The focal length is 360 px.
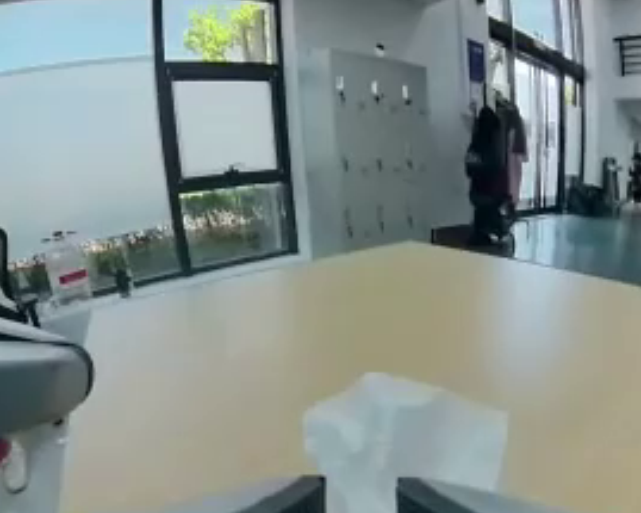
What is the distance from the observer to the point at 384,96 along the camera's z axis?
2368mm

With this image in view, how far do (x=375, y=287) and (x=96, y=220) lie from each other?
86.56 inches

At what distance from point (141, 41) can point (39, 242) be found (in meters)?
1.462

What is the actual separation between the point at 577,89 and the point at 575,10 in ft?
4.160

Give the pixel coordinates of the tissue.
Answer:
(380, 447)

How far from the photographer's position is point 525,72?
12.882ft

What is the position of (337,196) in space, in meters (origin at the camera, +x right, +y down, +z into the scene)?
(0.106, -0.392, 2.361)

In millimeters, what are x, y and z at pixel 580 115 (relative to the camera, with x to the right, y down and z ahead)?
(3718, -2168, 4391)

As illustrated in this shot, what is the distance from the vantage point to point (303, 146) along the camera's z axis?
8.522 ft

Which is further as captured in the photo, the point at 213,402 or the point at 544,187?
the point at 544,187

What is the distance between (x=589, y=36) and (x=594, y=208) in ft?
8.505

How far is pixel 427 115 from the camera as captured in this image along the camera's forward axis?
258.8 centimetres

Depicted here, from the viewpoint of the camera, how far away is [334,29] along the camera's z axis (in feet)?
8.445

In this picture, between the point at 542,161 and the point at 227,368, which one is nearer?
the point at 227,368

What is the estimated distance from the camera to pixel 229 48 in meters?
2.468

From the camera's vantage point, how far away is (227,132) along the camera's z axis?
2.572 meters

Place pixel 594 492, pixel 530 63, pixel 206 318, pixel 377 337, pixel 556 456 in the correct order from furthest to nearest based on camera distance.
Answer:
pixel 530 63 → pixel 206 318 → pixel 377 337 → pixel 556 456 → pixel 594 492

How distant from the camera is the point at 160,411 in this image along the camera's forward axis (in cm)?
38.1
